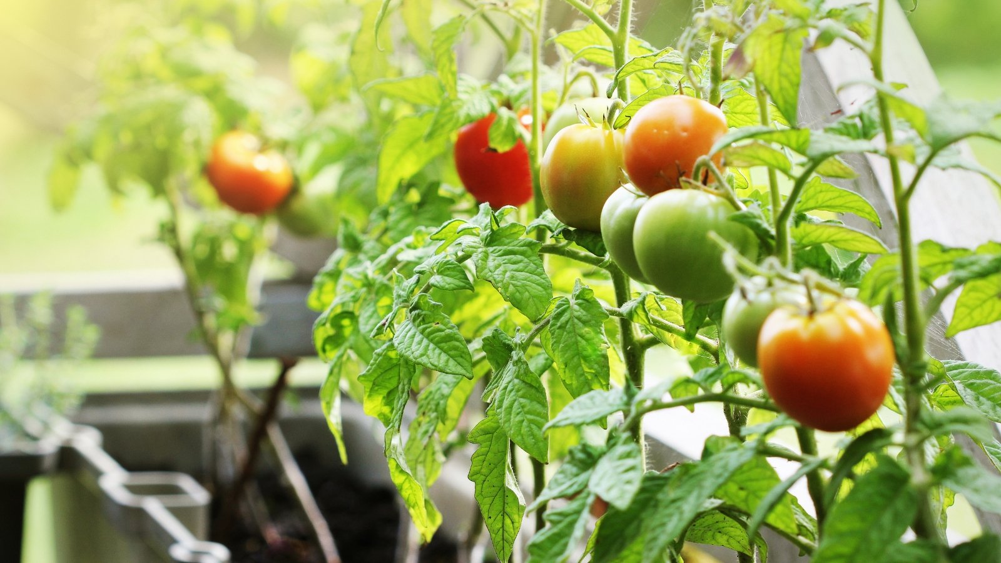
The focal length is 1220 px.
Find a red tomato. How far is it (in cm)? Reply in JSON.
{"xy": [826, 364], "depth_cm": 53.5}
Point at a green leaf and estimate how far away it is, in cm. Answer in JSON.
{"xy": [798, 142], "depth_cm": 56.9}
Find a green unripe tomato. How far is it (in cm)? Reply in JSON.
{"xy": [689, 243], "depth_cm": 59.6}
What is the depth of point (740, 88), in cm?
71.4
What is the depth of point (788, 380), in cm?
54.4
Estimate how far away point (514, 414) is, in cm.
68.1
